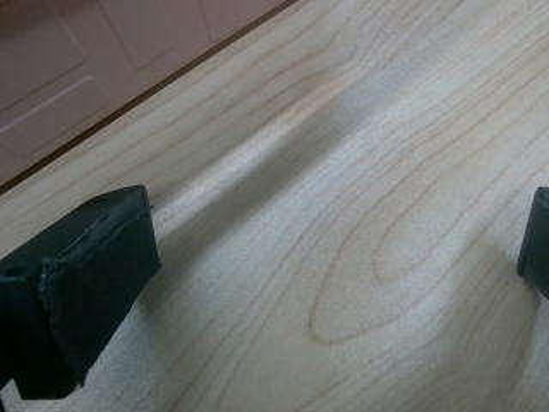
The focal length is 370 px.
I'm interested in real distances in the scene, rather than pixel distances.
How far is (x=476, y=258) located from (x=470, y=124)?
4.1cm

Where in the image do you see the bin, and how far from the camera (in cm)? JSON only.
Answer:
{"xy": [38, 78], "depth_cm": 8.9}

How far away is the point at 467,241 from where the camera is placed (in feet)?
0.304

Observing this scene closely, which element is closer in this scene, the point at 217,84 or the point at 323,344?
the point at 323,344

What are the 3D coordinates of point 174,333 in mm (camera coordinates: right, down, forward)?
(-23, 30, 90)

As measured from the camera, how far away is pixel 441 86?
11.2cm

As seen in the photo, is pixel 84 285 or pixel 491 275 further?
pixel 491 275

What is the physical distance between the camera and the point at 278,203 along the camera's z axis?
0.101m

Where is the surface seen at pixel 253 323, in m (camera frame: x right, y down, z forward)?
(-0.005, 0.028, 0.089)

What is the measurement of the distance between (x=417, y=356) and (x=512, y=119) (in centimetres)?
7.6

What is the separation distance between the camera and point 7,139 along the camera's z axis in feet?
0.315

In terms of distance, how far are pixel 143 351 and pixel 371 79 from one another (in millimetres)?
99

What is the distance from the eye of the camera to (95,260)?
0.220ft

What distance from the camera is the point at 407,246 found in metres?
0.093

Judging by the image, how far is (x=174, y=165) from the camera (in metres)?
0.108

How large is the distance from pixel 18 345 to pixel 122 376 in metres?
0.034

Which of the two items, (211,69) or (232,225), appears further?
(211,69)

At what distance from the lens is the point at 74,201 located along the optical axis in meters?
0.106
